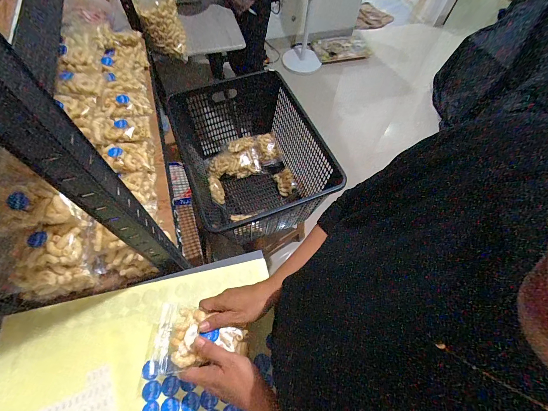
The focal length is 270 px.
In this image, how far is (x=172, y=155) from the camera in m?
1.07

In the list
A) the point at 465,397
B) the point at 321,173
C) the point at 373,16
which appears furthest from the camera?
the point at 373,16

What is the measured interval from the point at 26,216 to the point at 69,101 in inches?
9.43

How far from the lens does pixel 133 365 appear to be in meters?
0.44

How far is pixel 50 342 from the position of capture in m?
0.45

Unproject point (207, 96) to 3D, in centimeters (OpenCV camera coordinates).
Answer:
(-23.8, -38.7, 94.9)

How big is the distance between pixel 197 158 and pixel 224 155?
0.465 feet

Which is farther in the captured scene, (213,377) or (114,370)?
(114,370)

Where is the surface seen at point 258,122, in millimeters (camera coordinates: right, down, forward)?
(-61, -331, 1065)

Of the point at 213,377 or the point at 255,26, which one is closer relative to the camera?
the point at 213,377

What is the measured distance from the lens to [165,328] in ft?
1.31

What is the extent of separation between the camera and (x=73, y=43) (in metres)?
0.61

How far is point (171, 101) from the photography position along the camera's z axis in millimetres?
949

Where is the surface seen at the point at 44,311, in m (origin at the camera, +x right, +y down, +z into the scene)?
(-0.414, 0.191, 0.480)

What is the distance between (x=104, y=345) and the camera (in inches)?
17.85

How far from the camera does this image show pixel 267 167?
3.495 ft

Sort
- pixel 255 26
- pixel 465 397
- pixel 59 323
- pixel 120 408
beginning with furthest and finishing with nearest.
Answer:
pixel 255 26
pixel 59 323
pixel 120 408
pixel 465 397

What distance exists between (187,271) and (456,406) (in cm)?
45.5

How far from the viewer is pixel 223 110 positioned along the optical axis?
3.310ft

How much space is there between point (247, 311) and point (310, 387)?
0.459 ft

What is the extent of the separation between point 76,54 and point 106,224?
1.617 feet

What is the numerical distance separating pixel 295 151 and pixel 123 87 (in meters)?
0.57

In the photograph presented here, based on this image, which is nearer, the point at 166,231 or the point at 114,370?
the point at 114,370
